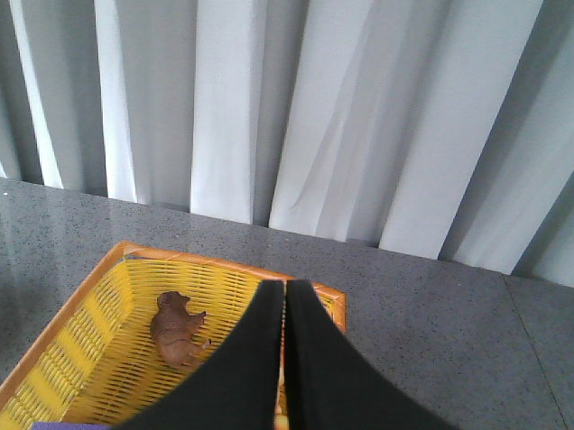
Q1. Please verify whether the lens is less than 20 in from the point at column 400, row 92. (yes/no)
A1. No.

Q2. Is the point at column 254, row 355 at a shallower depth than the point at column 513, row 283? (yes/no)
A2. Yes.

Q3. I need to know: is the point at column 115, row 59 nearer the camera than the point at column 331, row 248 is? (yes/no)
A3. Yes.

